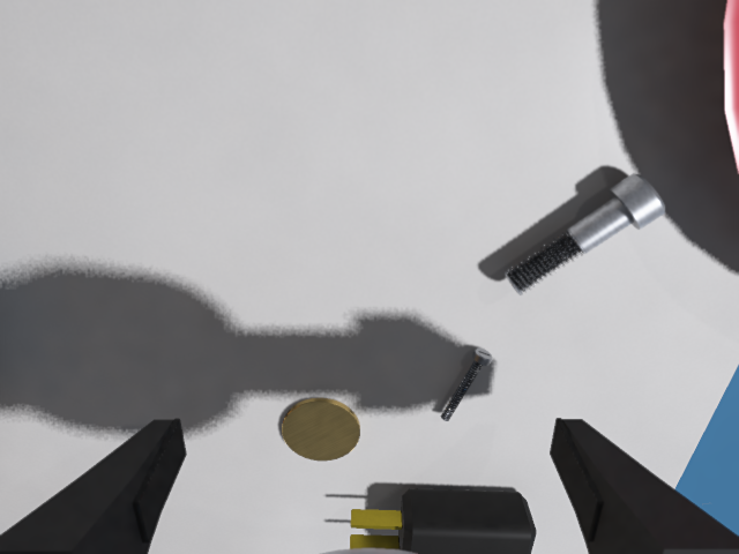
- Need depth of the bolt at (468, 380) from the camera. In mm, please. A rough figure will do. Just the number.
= 157
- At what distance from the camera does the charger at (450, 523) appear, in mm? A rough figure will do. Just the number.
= 168
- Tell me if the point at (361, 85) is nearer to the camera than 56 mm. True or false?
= false
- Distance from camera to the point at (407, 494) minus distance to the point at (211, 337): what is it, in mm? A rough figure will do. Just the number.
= 23
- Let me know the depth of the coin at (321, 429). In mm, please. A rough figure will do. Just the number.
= 168
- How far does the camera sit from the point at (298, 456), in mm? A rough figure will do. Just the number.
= 176
